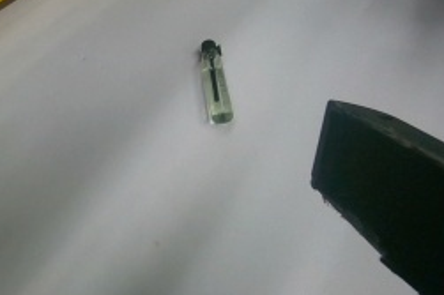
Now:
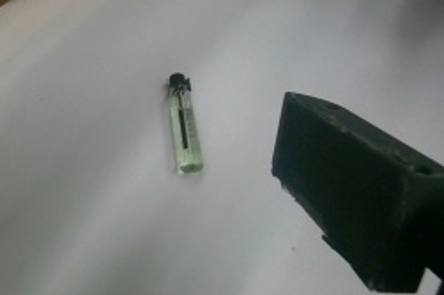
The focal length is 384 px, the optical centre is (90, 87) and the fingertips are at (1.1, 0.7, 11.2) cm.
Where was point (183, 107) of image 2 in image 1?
[214, 67]
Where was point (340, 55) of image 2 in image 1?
[361, 36]
